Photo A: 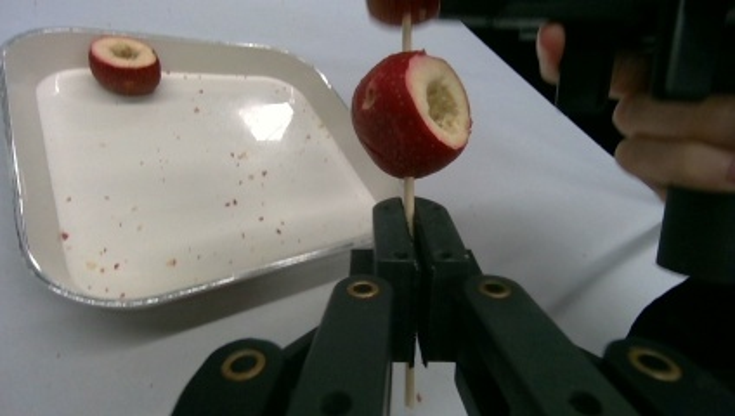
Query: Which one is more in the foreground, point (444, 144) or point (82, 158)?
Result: point (444, 144)
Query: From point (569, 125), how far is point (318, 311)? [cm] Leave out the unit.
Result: 38.9
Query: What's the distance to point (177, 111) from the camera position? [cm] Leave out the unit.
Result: 19.0
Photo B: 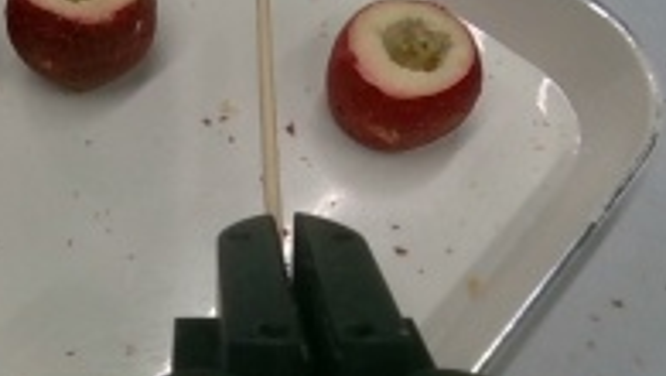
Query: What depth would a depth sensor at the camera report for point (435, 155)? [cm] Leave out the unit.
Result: 16.5
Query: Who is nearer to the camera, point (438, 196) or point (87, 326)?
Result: point (87, 326)
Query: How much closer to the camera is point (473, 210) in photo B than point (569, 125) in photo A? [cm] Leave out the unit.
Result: 26.2
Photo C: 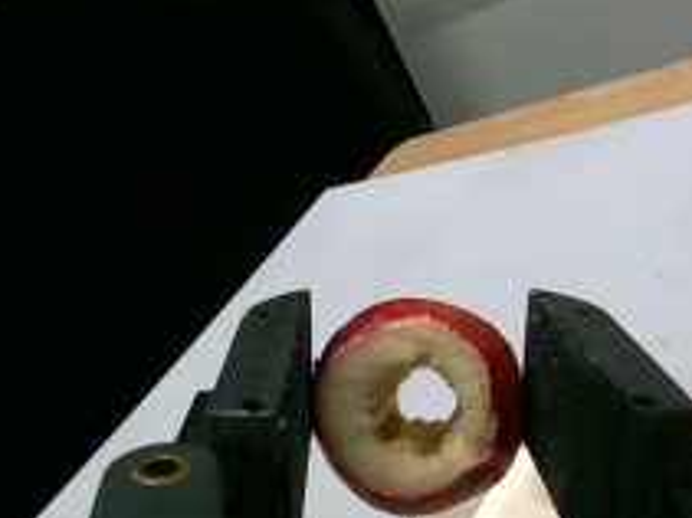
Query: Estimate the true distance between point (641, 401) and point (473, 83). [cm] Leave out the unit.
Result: 179.5
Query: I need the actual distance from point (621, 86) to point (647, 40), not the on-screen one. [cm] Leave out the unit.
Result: 112.4
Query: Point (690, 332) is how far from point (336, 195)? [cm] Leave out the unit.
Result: 40.4
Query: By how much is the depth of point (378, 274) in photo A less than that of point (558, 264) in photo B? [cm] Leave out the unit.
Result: 6.2
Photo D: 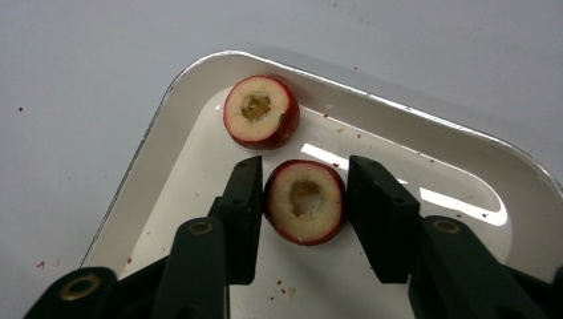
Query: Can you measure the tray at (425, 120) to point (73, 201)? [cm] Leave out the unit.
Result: 17.8
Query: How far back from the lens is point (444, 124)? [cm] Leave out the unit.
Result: 9.1
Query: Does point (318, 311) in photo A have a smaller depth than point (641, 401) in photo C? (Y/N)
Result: N
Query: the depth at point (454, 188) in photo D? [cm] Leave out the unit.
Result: 10.1
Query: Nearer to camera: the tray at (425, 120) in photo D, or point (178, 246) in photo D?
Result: point (178, 246) in photo D
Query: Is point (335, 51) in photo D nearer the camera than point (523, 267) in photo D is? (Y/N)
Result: N
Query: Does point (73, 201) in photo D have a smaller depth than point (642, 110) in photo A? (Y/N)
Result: N
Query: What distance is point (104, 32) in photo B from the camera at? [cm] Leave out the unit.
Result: 14.4
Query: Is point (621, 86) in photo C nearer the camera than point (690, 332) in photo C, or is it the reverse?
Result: point (690, 332) in photo C
